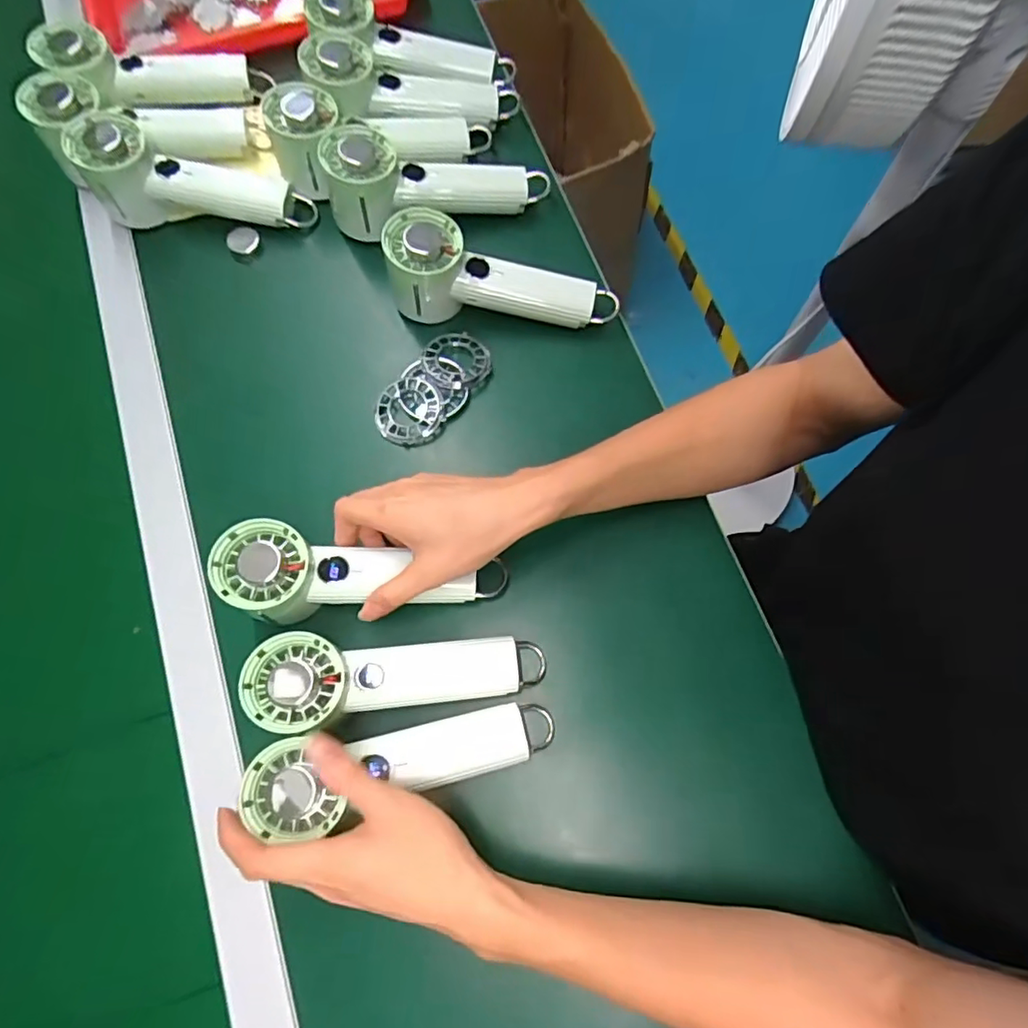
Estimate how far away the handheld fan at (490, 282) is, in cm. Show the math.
Edge pixels: (386, 221), (611, 321)
Actual size ≈ 21.0 cm
Size in the image = √((611 - 386)² + (321 - 221)²) = 246 px
Focal length ≈ 560 px
Depth = focal length · actual size / size in the image = 560 · 21.0 / 246 = 47.8 cm
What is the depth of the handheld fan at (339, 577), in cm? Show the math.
Edge pixels: (213, 542), (498, 597)
Actual size ≈ 21.0 cm
Size in the image = √((498 - 213)² + (597 - 542)²) = 290 px
Depth = focal length · actual size / size in the image = 560 · 21.0 / 290 = 40.6 cm
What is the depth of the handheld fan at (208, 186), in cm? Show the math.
Edge pixels: (63, 129), (310, 230)
Actual size ≈ 23.9 cm
Size in the image = √((310 - 63)² + (230 - 129)²) = 267 px
Depth = focal length · actual size / size in the image = 560 · 23.9 / 267 = 50.1 cm
